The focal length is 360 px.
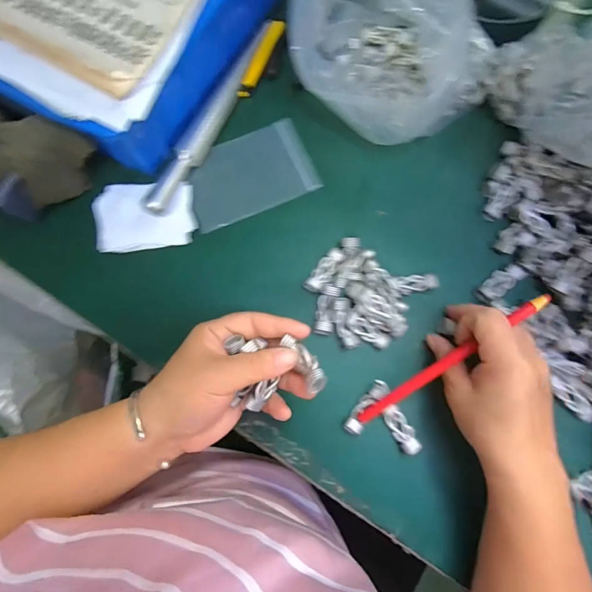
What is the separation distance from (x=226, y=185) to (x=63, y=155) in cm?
14.0

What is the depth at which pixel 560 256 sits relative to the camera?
317 mm

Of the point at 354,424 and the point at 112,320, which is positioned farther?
the point at 112,320

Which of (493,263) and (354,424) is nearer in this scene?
(354,424)

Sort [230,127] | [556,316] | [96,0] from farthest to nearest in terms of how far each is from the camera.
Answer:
[230,127]
[556,316]
[96,0]

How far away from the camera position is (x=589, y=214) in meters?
0.321

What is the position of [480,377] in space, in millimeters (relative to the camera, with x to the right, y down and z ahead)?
(132, 58, 255)

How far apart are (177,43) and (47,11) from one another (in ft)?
0.319

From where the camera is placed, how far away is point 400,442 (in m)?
0.300

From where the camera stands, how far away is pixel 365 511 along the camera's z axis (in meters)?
0.292

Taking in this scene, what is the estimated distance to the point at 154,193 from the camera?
1.034ft

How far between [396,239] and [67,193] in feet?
1.007

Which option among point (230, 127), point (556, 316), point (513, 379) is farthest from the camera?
point (230, 127)

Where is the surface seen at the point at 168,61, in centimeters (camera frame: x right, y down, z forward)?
(-9.5, -17.4, 26.5)

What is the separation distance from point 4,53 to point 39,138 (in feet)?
0.191

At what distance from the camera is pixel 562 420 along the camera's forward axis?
1.013ft

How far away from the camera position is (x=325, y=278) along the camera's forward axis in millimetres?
329

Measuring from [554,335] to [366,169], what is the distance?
0.222 meters

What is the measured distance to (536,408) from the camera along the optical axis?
241 millimetres

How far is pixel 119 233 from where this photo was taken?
0.323 m

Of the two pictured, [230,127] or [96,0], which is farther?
[230,127]

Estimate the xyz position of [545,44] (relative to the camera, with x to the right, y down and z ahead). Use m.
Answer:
(0.225, -0.228, 0.322)

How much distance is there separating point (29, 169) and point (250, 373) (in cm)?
24.8
